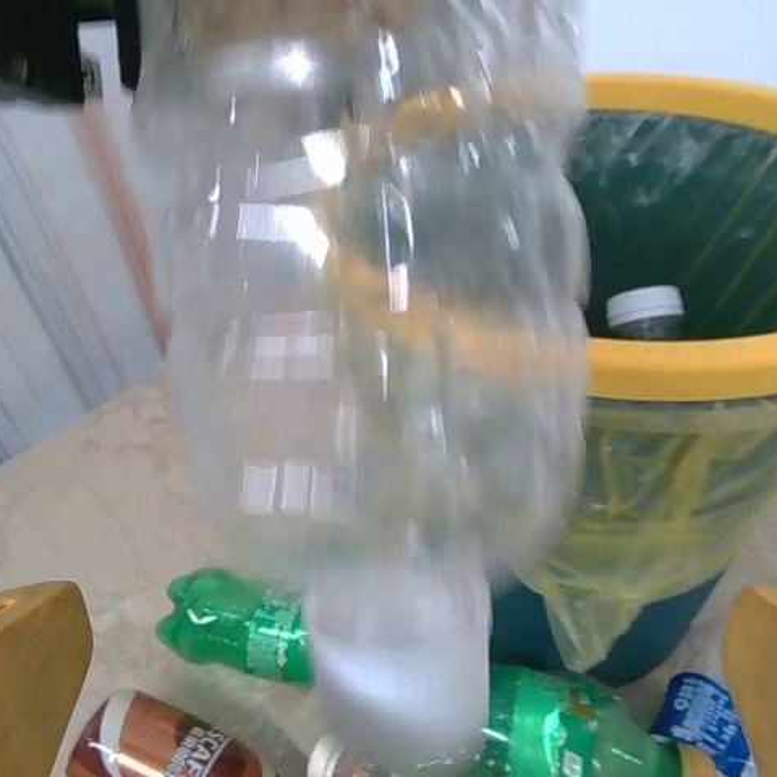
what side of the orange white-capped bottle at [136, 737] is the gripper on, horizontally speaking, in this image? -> right
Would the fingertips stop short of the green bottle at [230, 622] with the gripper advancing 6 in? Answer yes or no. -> Yes.
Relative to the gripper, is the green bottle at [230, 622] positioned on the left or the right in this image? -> left
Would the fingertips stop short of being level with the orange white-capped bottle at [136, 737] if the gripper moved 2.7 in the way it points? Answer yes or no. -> Yes.
